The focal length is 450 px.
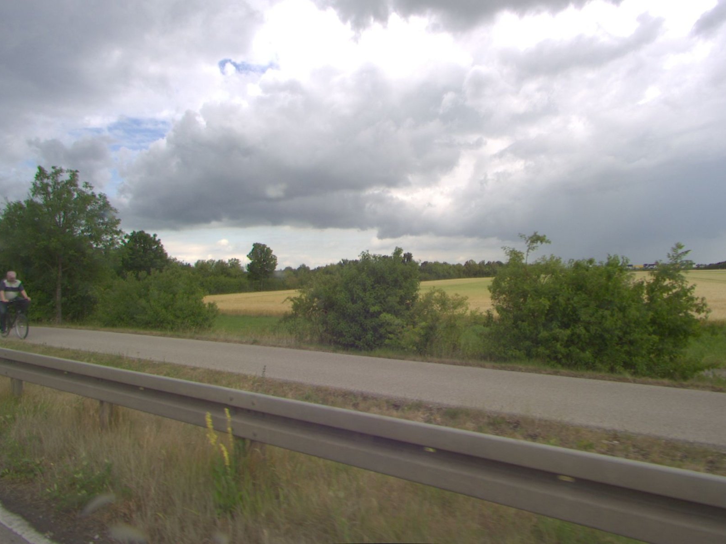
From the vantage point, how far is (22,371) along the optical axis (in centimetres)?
490

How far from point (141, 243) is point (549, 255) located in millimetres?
63653

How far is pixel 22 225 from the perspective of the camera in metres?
19.2

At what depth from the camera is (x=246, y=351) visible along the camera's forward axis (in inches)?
397

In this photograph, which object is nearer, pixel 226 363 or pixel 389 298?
pixel 226 363

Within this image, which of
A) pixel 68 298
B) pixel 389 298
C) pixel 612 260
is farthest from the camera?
pixel 68 298

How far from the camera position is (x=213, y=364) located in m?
8.53

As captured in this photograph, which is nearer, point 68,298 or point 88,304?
point 68,298

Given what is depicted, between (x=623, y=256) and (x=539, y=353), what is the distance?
2.56m

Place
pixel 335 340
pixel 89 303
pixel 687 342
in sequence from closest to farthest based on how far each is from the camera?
pixel 687 342, pixel 335 340, pixel 89 303

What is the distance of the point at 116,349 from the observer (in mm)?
10546

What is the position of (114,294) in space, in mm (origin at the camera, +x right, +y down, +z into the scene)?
(-9326, 845, 17233)

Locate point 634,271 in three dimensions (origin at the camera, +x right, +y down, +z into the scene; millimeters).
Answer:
(5428, -16, 8649)

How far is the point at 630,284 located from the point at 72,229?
2099 cm

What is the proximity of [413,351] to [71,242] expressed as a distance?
584 inches

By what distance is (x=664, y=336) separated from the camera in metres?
7.86

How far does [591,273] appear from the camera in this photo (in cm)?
832

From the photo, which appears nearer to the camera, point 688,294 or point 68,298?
point 688,294

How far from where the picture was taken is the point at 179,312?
15.1 m

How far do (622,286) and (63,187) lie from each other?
19.4m

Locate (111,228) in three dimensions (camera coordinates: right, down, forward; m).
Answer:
(-10.33, -1.72, 18.91)

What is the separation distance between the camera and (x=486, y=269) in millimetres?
9661

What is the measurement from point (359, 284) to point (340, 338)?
1360 millimetres
